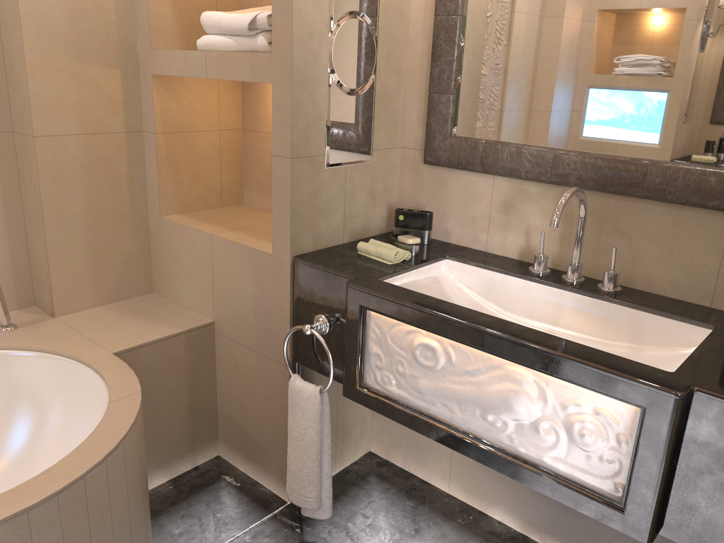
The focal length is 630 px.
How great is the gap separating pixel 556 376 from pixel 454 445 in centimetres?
34

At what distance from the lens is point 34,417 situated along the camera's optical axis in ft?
6.19

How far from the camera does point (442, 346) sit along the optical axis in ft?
4.88

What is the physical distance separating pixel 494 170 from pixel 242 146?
1.06 metres

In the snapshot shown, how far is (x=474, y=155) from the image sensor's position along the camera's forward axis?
1.87 metres

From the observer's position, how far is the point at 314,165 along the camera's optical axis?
1802 millimetres

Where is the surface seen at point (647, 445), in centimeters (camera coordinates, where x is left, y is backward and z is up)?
(-54, -118, -33)

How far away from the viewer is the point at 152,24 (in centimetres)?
205

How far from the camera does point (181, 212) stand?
7.55 ft

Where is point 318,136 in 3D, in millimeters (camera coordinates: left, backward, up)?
(124, -1785, 383)

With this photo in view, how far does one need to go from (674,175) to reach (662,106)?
0.17 metres

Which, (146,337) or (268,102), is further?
(268,102)

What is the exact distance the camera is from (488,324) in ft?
4.56

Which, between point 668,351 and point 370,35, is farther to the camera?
point 370,35

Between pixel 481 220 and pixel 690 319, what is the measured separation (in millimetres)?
675

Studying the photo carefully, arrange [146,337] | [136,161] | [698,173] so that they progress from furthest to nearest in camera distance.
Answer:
[136,161]
[146,337]
[698,173]

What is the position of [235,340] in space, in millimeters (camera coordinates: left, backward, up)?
(423, -2088, -230)

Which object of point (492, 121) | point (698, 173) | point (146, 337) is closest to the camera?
point (698, 173)

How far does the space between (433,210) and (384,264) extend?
37 centimetres

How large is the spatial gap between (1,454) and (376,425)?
1.22 metres

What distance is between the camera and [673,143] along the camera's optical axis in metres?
1.52

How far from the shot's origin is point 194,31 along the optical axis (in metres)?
2.17

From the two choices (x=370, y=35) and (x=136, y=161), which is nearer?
(x=370, y=35)
